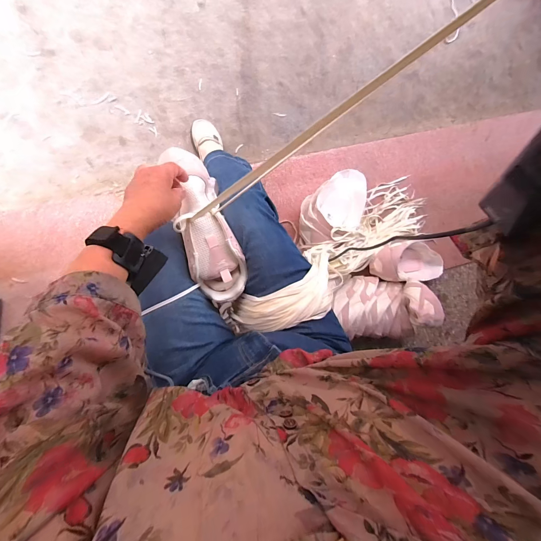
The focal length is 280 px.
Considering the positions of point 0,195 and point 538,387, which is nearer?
point 538,387

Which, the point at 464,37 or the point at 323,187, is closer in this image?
the point at 323,187

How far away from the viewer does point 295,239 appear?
930 mm

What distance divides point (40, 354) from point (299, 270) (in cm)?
37.0

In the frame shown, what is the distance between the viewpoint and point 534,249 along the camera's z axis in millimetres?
180

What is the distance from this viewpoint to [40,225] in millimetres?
788

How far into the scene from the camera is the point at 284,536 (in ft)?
0.53

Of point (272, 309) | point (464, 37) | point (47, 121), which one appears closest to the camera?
point (272, 309)

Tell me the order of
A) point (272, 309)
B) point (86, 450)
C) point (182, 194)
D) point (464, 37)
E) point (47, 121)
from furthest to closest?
1. point (464, 37)
2. point (47, 121)
3. point (272, 309)
4. point (182, 194)
5. point (86, 450)

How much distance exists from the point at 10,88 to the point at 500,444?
1.30 m

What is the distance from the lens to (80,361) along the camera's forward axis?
0.25m

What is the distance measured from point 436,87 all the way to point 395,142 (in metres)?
0.31

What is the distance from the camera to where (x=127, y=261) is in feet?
0.99

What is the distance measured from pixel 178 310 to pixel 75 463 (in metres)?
0.27

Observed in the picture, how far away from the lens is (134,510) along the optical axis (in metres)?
0.17

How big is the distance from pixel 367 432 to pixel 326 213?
2.451 feet

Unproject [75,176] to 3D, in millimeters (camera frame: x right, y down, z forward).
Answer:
(-588, -284, 841)

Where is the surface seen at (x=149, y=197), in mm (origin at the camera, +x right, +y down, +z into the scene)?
(-142, -86, 326)

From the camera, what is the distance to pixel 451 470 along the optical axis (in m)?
0.18

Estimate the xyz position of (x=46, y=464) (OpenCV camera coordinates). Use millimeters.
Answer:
(-147, 128, 183)

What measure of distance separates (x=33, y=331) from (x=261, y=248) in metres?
0.32

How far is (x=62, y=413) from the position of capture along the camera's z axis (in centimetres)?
21.9

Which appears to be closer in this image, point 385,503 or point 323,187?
point 385,503
